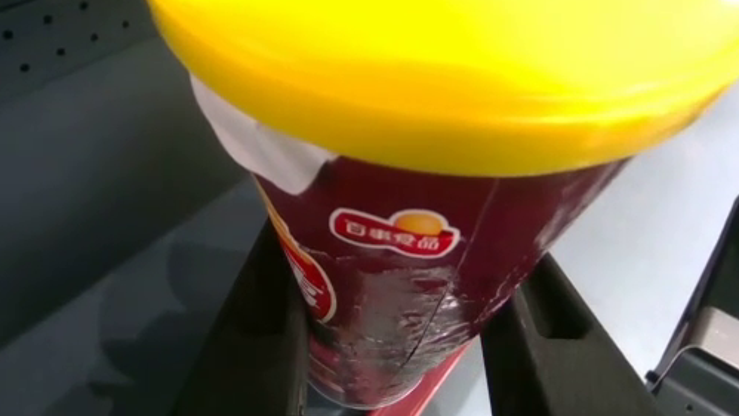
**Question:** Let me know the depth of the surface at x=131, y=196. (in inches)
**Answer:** 10.3 in.

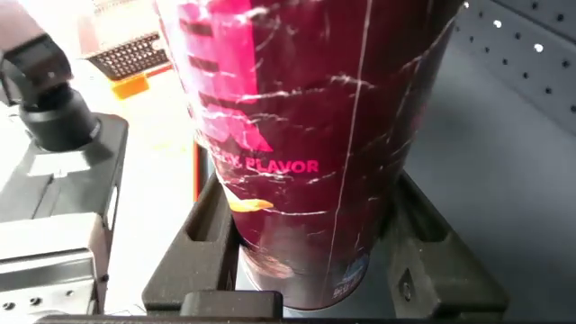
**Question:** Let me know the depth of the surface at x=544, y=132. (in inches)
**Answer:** 9.5 in.

